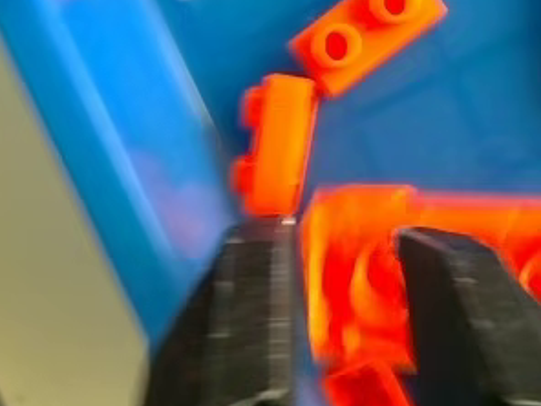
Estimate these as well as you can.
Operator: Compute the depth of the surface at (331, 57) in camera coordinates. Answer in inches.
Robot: 6.4 in
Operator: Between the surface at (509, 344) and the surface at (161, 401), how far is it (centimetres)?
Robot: 3.7 cm
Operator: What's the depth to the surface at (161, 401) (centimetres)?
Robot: 7.4 cm
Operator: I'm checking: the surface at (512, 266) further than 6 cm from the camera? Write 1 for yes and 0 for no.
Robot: 1
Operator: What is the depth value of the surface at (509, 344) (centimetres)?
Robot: 7.6 cm
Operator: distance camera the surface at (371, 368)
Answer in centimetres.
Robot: 13.9 cm
